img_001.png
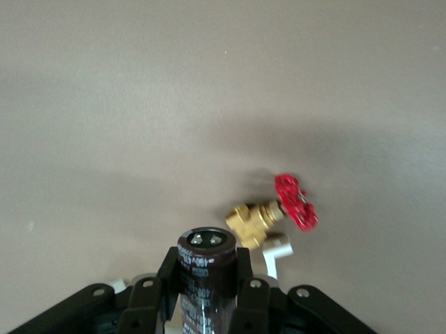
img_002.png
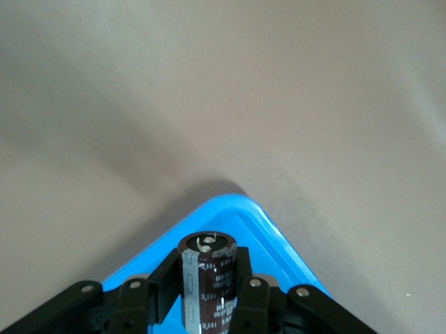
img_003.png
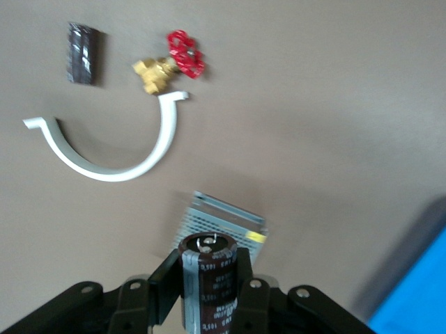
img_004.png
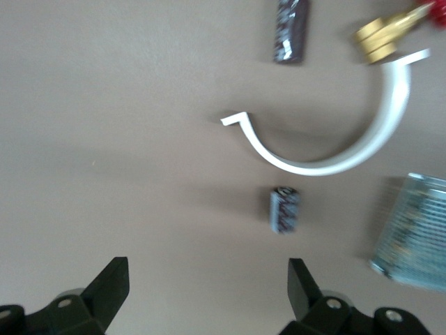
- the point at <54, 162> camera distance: 0.33 m.
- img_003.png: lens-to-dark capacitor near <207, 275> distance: 0.12 m.
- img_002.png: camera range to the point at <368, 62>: 0.26 m.
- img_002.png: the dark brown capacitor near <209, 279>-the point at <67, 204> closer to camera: The dark brown capacitor near <209, 279>.
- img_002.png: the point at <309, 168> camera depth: 0.27 m.
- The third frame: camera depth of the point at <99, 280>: 0.41 m.
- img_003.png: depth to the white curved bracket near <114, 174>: 0.34 m.
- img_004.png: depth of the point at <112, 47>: 0.29 m.
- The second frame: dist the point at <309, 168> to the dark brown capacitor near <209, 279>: 0.18 m.
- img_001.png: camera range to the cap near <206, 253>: 0.13 m.
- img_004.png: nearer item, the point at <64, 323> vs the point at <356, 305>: The point at <64, 323>.
